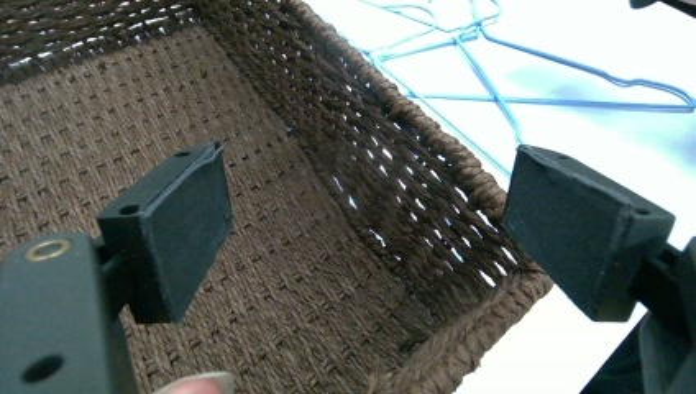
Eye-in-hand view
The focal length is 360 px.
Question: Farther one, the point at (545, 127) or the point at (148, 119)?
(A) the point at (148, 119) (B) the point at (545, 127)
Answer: (B) the point at (545, 127)

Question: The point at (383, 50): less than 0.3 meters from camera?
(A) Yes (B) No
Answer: (B) No

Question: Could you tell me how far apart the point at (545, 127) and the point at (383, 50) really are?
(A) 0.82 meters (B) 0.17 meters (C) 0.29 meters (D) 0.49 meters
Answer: (B) 0.17 meters

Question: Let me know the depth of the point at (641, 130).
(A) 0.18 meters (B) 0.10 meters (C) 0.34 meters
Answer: (C) 0.34 meters

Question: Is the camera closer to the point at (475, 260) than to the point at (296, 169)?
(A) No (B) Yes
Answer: (B) Yes

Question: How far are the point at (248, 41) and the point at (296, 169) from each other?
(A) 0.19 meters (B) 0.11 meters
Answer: (B) 0.11 meters

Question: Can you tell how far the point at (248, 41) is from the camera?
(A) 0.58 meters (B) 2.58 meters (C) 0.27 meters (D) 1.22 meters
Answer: (C) 0.27 meters

